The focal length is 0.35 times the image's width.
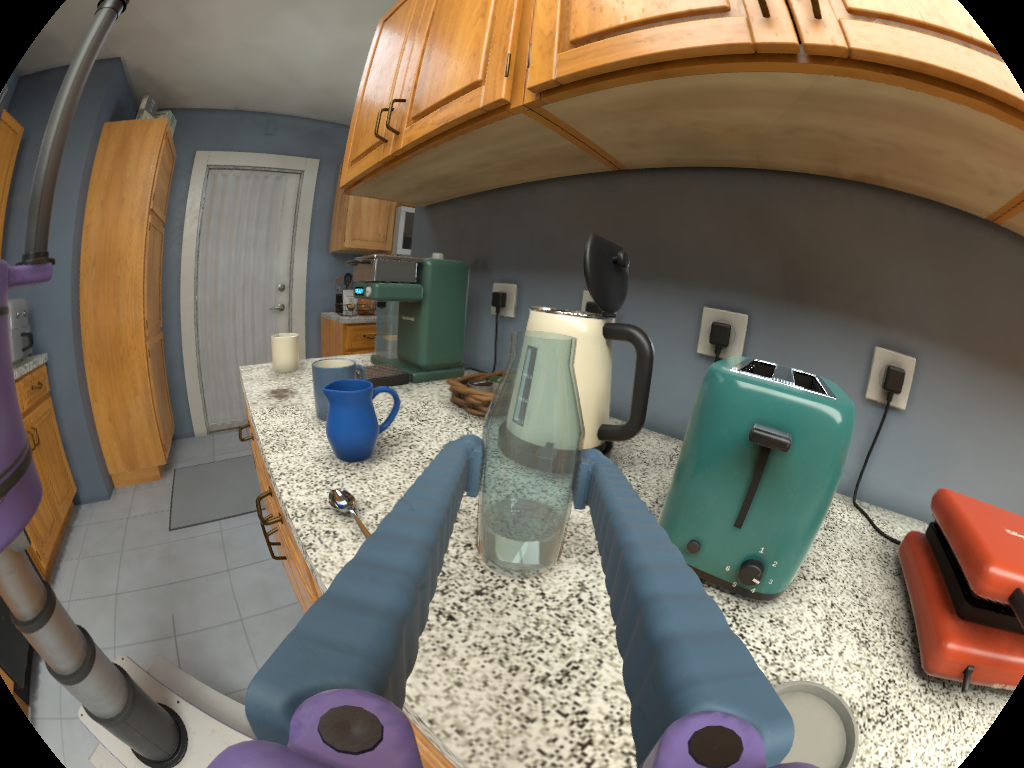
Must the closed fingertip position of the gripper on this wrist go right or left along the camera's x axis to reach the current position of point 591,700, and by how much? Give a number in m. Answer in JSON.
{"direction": "right", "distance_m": 0.036}

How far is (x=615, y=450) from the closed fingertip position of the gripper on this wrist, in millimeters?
307

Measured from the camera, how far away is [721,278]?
0.526m

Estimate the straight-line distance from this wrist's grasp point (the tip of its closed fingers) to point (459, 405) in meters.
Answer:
0.408

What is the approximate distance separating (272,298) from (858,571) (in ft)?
10.512

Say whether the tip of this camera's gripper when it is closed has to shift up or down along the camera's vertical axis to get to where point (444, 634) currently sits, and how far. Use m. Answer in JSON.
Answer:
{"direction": "down", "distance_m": 0.106}

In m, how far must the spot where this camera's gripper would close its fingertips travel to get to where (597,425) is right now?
0.213

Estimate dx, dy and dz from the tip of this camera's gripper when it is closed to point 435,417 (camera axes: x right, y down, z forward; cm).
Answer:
(-15.2, -1.3, 33.6)

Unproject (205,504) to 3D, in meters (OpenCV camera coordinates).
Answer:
(-1.684, 0.662, 1.356)

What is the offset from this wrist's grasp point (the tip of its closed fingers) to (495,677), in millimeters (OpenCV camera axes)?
(-25, 118, -118)

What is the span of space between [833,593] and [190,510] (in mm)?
2362

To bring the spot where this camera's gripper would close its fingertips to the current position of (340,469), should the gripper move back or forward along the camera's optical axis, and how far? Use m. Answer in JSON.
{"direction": "forward", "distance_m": 0.117}

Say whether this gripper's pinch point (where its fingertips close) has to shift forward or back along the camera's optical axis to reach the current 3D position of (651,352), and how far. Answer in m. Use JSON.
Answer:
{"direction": "forward", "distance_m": 0.125}

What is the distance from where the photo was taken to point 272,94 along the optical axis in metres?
1.494

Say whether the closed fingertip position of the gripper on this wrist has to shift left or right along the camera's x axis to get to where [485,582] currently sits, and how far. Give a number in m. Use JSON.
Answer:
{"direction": "left", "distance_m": 0.036}

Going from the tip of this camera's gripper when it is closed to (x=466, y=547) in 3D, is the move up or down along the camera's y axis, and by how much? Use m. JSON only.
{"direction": "down", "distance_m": 0.080}

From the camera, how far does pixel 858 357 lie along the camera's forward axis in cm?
37.0

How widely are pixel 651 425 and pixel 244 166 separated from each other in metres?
3.088

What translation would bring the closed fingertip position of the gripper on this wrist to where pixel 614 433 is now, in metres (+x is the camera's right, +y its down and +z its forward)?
(0.124, -0.007, 0.168)

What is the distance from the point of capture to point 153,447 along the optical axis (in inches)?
53.14
